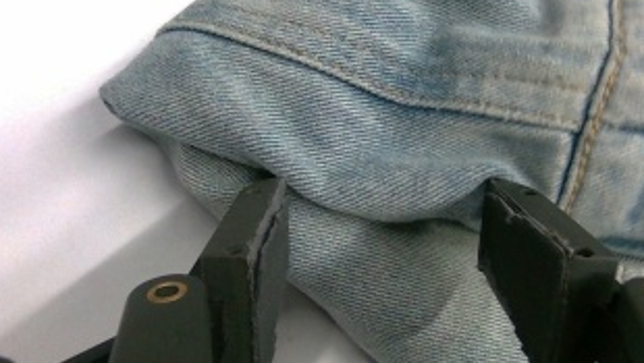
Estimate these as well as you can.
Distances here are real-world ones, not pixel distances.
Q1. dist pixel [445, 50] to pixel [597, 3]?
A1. 3.5 centimetres

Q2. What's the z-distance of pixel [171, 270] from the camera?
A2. 11.6 centimetres

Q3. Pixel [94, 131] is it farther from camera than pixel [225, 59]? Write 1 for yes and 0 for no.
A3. 1

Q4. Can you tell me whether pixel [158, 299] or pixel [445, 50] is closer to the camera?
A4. pixel [158, 299]

